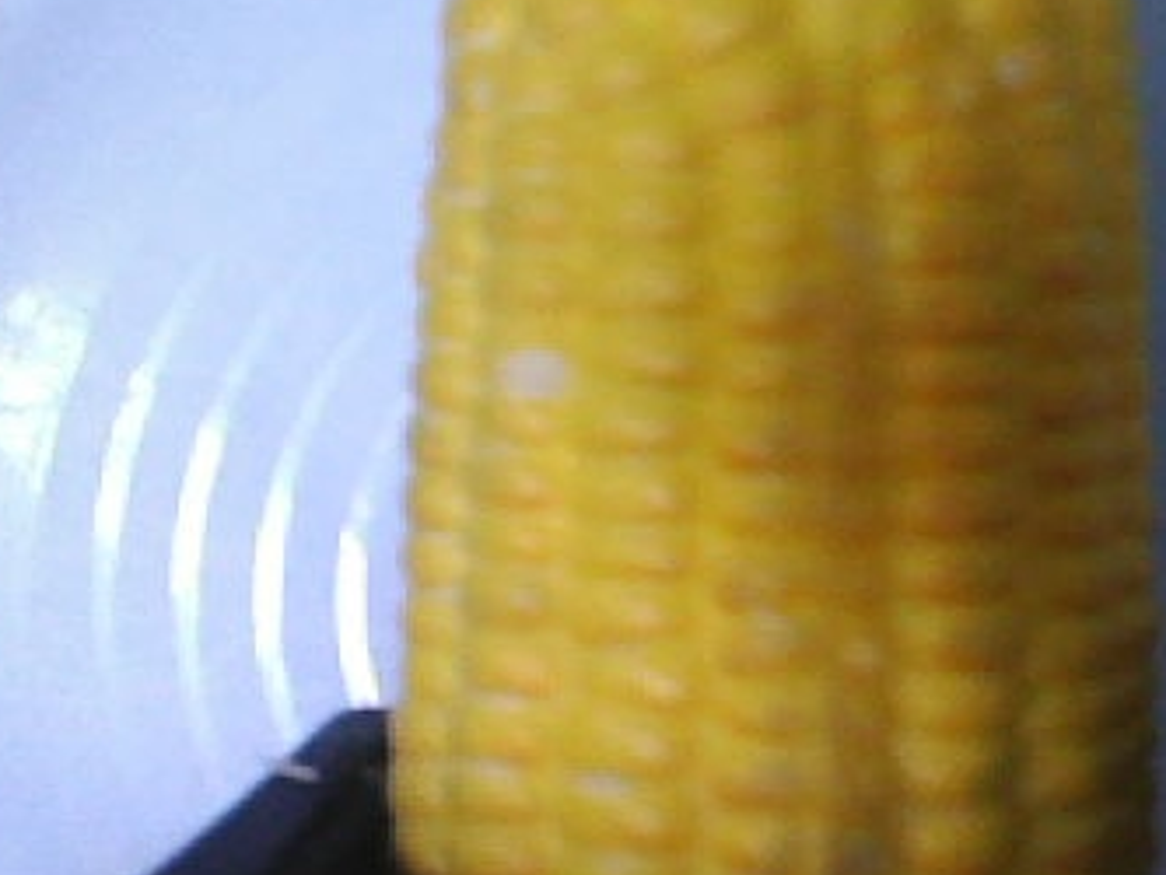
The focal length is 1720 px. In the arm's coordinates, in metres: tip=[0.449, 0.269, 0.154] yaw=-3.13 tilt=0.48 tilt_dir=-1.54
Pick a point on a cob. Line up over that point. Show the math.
Cob: pixel (775, 425)
Where the gripper would land: (877, 824)
Gap right in the picture: about -0.005 m
Gap up in the picture: about 0.025 m
Picture right, in the arm's axes = (cos(yaw), sin(yaw)) = (cos(-3.13), sin(-3.13)) = (-1.000, -0.012)
Picture up, in the arm's axes = (-sin(yaw), cos(yaw)) = (0.012, -1.000)
Move = gap right * picture right + gap up * picture up = -0.005 * (-1.000, -0.012) + 0.025 * (0.012, -1.000) = (0.005, -0.025) m
Goal = tip + move = (0.449, 0.269) + (0.005, -0.025) = (0.454, 0.244) m
Length of the move = sqrt(0.005^2 + (-0.025)^2) = 0.025 m
Lined up before moving (within 0.02 m)? 0.025 >= 0.02, so no
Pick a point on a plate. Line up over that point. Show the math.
Plate: pixel (36, 257)
Where the gripper would land: (877, 824)
Gap right in the picture: about -0.067 m
Gap up in the picture: about 0.044 m
Picture right, in the arm's axes = (cos(yaw), sin(yaw)) = (cos(-3.13), sin(-3.13)) = (-1.000, -0.012)
Picture up, in the arm's axes = (-sin(yaw), cos(yaw)) = (0.012, -1.000)
Move = gap right * picture right + gap up * picture up = -0.067 * (-1.000, -0.012) + 0.044 * (0.012, -1.000) = (0.068, -0.043) m
Goal = tip + move = (0.449, 0.269) + (0.068, -0.043) = (0.517, 0.226) m
Length of the move = sqrt(0.068^2 + (-0.043)^2) = 0.080 m
Lined up before moving (within 0.02 m)? 0.080 >= 0.02, so no
